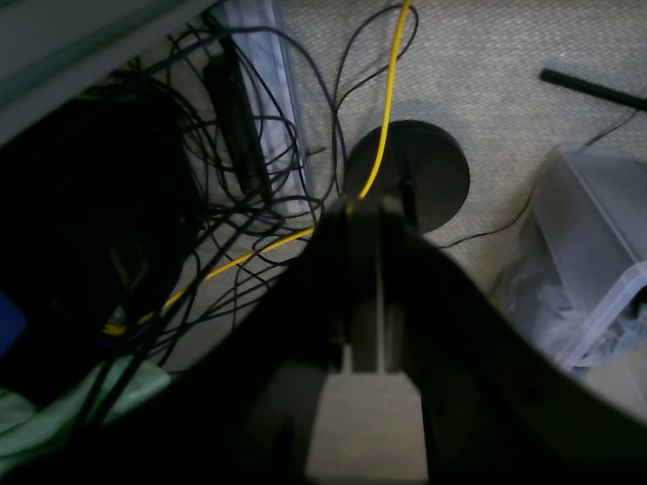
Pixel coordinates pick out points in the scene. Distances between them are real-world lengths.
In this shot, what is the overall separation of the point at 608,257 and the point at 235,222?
0.61 m

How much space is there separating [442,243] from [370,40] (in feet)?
1.34

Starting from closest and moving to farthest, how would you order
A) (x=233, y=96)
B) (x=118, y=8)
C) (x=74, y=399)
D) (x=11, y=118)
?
(x=11, y=118)
(x=118, y=8)
(x=74, y=399)
(x=233, y=96)

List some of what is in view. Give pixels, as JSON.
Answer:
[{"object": "yellow cable", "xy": [389, 92]}]

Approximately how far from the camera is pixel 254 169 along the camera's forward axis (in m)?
0.68

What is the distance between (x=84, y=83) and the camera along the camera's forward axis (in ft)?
0.71

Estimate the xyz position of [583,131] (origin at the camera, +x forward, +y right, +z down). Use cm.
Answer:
(62.2, 42.5, -18.2)

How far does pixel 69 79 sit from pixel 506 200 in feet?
2.27

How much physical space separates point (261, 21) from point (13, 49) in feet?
1.42

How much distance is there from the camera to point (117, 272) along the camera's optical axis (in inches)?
22.72

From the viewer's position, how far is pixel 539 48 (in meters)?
0.55

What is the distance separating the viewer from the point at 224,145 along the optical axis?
2.282ft

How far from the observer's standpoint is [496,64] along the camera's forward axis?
576 mm

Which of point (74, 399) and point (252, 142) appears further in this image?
point (252, 142)

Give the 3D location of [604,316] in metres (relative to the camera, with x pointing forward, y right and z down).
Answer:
(0.474, 0.356, 0.094)

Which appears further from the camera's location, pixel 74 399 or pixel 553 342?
pixel 553 342

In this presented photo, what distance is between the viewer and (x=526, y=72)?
576 mm

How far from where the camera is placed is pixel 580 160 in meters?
0.61
